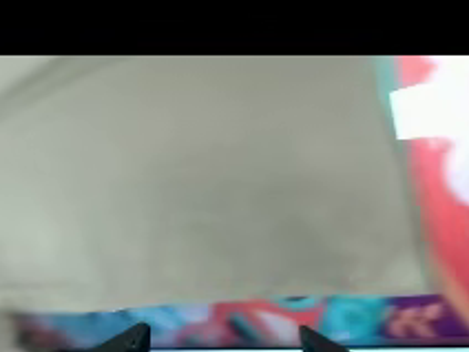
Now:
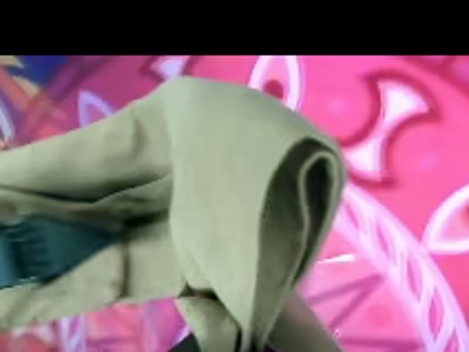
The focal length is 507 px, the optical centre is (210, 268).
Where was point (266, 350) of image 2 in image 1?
on the gripper
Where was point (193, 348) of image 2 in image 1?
on the gripper
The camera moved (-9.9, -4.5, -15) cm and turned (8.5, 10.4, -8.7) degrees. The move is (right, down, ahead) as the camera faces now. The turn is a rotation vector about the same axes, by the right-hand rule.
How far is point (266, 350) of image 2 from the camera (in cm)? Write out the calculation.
In image 1: it moves with the camera, so can't triangulate
Depth by eye ~ 14.1 cm
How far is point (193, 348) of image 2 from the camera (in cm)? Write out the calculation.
In image 1: it moves with the camera, so can't triangulate
Depth by eye ~ 14.1 cm
